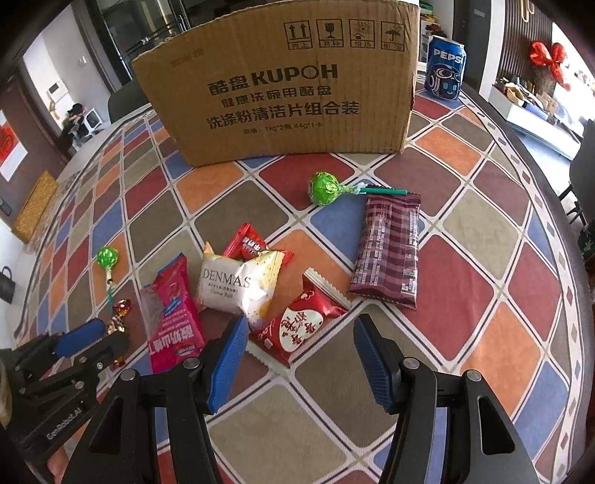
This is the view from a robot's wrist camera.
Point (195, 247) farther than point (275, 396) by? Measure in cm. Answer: 5.9 centimeters
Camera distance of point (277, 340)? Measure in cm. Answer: 11.7 centimeters
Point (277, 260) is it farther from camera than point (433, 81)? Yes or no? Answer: no
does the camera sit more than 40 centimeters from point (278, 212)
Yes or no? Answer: no
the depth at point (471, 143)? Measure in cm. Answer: 19.6 centimeters
